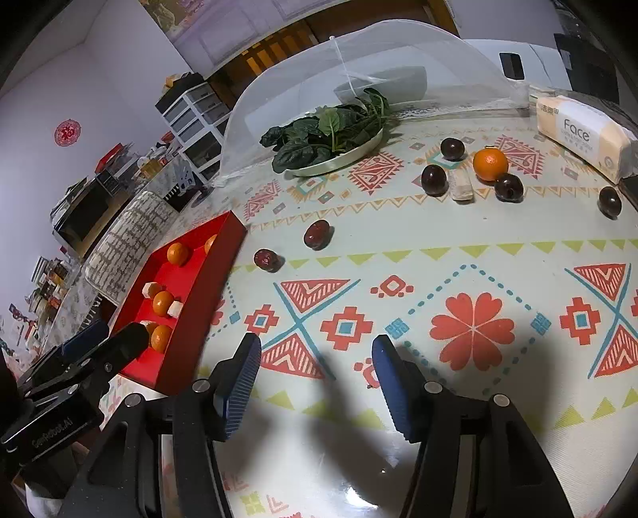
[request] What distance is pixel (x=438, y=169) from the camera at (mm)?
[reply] 188mm
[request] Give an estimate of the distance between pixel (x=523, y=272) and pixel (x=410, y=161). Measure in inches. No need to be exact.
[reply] 8in
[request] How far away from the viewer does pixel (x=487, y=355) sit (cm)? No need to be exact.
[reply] 11cm
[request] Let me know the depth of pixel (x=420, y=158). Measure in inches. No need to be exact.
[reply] 10in
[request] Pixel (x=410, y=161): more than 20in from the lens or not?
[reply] No
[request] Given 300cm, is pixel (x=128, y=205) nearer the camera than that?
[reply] Yes
